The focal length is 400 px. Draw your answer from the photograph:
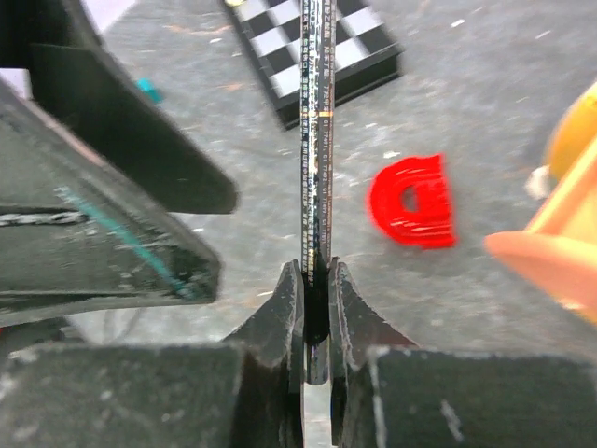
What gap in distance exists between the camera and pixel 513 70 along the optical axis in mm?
439

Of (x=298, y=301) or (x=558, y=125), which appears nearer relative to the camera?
(x=298, y=301)

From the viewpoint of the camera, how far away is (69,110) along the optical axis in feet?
0.510

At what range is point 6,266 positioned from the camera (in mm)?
95

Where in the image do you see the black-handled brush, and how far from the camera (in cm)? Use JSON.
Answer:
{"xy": [316, 140], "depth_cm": 11.8}

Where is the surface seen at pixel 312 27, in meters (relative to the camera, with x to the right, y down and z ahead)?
(0.004, -0.053, 0.109)

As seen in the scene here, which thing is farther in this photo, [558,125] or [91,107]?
[558,125]

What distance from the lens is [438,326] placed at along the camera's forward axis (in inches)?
13.95

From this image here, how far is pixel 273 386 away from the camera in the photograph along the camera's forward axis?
47mm

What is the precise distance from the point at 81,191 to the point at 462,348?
336 mm

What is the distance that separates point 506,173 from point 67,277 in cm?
40.2

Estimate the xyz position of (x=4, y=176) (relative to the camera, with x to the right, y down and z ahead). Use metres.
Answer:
(-0.061, -0.010, 0.087)

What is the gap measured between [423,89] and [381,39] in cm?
7.3

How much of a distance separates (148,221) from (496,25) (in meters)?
0.519

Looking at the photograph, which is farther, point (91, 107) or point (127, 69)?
point (127, 69)

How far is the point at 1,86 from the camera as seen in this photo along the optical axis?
85mm

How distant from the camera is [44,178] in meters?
0.089

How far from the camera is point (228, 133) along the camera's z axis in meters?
0.500
